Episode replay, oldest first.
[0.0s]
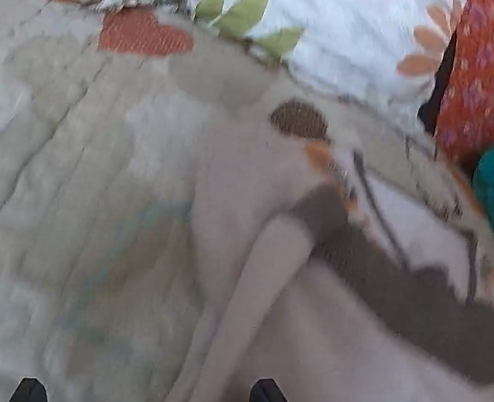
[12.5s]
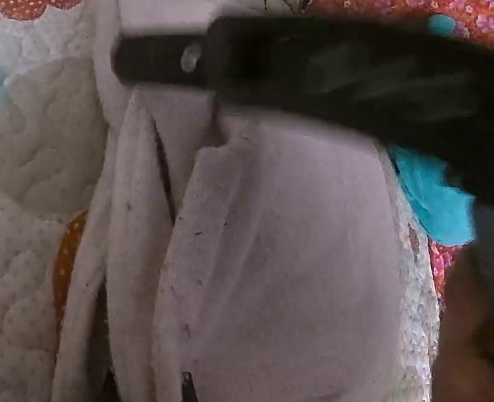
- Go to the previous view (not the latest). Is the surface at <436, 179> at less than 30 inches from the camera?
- yes
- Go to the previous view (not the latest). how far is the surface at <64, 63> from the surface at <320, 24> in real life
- approximately 9.8 inches
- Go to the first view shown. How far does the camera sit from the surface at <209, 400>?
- approximately 4.4 inches
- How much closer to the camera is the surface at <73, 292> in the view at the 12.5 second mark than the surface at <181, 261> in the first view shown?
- 2.9 inches
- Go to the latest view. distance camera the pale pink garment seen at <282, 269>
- approximately 5.6 inches
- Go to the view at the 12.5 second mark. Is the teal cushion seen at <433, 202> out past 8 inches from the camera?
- yes
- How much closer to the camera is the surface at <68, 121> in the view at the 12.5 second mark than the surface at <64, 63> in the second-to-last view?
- 3.1 inches
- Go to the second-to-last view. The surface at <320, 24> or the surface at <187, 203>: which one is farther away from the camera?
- the surface at <320, 24>
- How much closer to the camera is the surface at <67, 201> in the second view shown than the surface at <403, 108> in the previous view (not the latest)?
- 11.7 inches
